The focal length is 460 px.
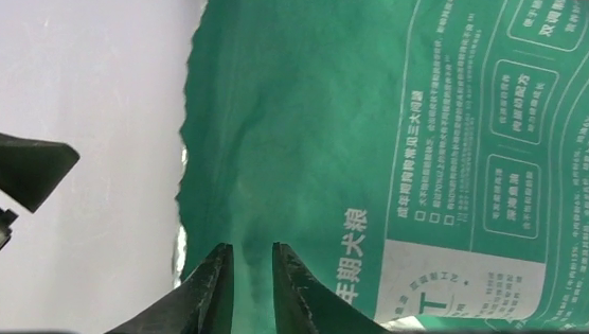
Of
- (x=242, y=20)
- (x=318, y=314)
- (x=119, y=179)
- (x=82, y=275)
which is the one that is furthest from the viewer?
(x=119, y=179)

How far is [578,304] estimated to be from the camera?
17.3 centimetres

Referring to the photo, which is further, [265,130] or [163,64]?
[163,64]

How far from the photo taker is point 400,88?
0.507ft

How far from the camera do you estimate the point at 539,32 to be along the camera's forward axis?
0.17 meters

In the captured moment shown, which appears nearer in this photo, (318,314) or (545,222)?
(318,314)

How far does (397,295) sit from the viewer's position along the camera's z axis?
0.484 feet

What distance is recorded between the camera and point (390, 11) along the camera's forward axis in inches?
6.05

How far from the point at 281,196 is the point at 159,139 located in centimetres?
85.2

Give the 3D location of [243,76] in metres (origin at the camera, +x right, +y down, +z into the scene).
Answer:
(-0.016, -0.027, 0.137)

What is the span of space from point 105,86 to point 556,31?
0.85 m

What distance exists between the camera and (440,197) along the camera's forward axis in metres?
0.15

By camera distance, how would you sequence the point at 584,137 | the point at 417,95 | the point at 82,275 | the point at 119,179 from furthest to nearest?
the point at 119,179 → the point at 82,275 → the point at 584,137 → the point at 417,95

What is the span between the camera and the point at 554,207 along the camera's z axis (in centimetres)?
16.8

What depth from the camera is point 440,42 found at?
161mm

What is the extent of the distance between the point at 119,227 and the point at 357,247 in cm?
82.6

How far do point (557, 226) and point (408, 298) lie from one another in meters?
0.06

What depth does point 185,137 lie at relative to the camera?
0.13 metres

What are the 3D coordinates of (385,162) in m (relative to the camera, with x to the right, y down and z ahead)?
(0.029, -0.001, 0.152)

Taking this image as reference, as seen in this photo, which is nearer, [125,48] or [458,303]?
[458,303]

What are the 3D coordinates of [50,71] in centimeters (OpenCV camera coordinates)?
(-44.6, -17.4, 80.9)

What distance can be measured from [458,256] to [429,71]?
62 millimetres
